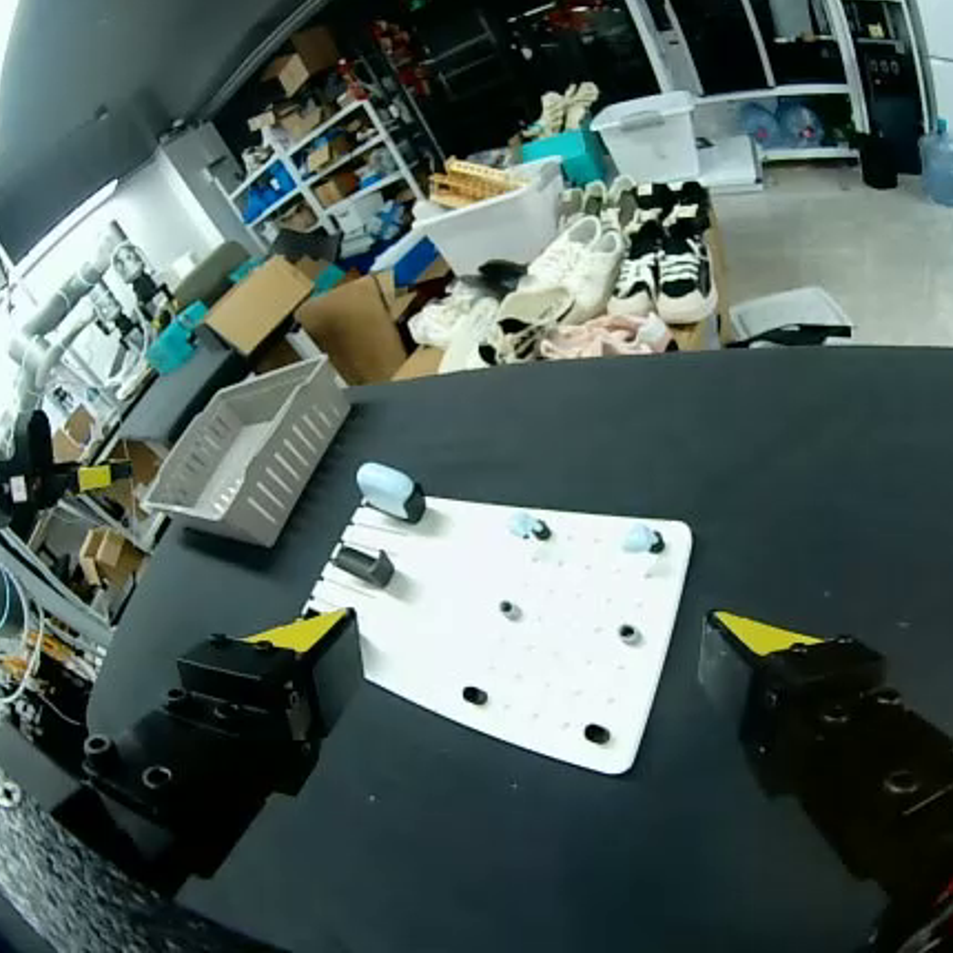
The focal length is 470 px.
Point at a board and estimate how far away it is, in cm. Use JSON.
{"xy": [524, 646], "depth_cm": 26.9}
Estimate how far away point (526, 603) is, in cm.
28.9
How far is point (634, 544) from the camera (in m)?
0.278
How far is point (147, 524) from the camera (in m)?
2.449
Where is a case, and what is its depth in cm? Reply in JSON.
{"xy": [386, 490], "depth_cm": 34.3}
